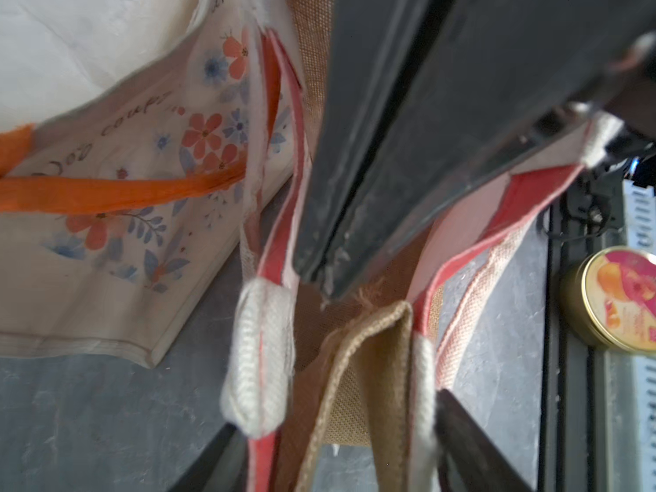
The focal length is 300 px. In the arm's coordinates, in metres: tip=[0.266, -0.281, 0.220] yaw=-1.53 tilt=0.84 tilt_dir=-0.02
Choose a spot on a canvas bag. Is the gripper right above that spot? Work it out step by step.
Canvas bag: pixel (124, 201)
Where the gripper would land: (339, 367)
Offset right in the image ≈ -0.116 m
Offset up in the image ≈ 0.083 m
Image right, in the arm's axes = (cos(yaw), sin(yaw)) = (cos(-1.53), sin(-1.53)) = (0.041, -0.999)
Image up, in the arm's axes = (-sin(yaw), cos(yaw)) = (0.999, 0.041)
Move = offset right × image right + offset up × image up = -0.116 × (0.041, -0.999) + 0.083 × (0.999, 0.041) = (0.078, 0.119) m
Target = tip + move = (0.266, -0.281) + (0.078, 0.119) = (0.344, -0.162) m
Length of the move = √(0.078² + 0.119²) = 0.142 m
Lined up (within 0.02 m)? 0.142 ≥ 0.02, so no
